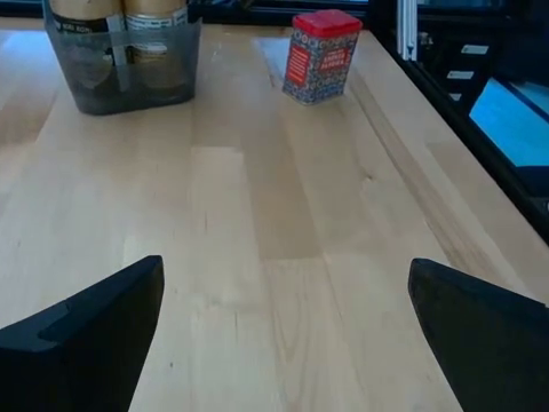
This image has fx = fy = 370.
Seen from the camera, the spot at pixel (532, 358) lies at a depth of 3 in.
Of the spot at pixel (277, 26) and the spot at pixel (413, 380), the camera is farther from the spot at pixel (277, 26).
Relative to the camera, the spot at pixel (482, 172) sits at a depth of 15 in.
The spot at pixel (261, 339) is at a depth of 9 in.
The spot at pixel (410, 84) lies at roughly 19 in from the camera.
Seen from the camera, the spot at pixel (515, 50) lies at a depth of 27 in.
The spot at pixel (261, 339) and the spot at pixel (532, 358) are 7 in apart.
